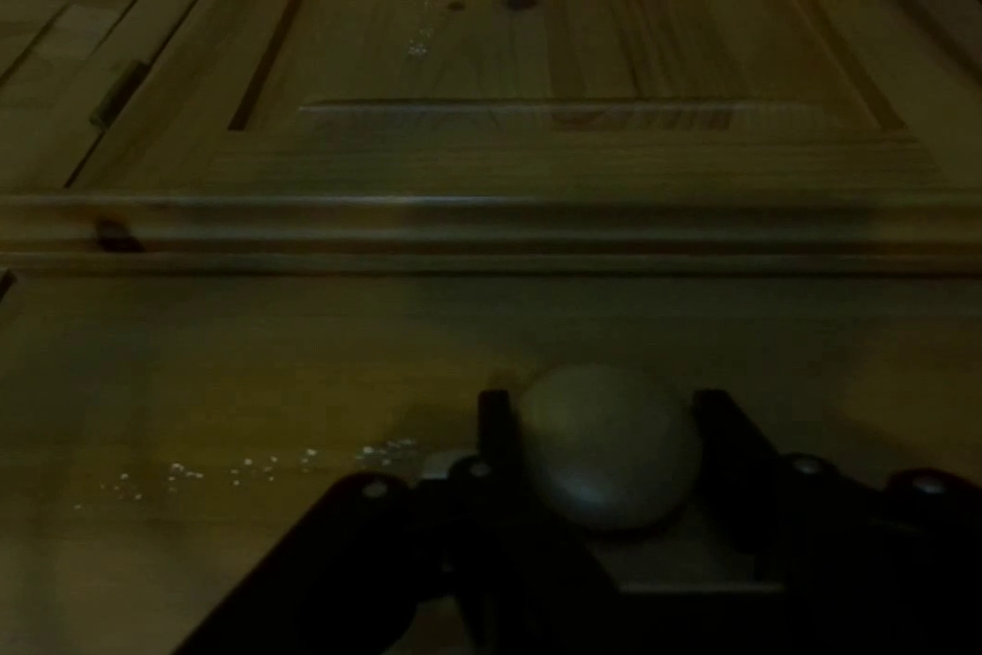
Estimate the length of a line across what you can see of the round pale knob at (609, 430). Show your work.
Physical size ~ 4.2 cm
Endpoints: (599, 365), (625, 529)
Size in pixels = sqrt((625 - 599)**2 + (529 - 365)**2) = 166 px
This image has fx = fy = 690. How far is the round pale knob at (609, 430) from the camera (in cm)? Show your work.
Depth = focal length * physical size / size in pixels = 690 * 4.2 / 166 = 17.5 cm
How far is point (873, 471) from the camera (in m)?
0.180
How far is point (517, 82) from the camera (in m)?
0.315
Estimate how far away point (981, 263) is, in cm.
23.0
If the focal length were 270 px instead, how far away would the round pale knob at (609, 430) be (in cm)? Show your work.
Depth = focal length * physical size / size in pixels = 270 * 4.2 / 166 = 6.8 cm
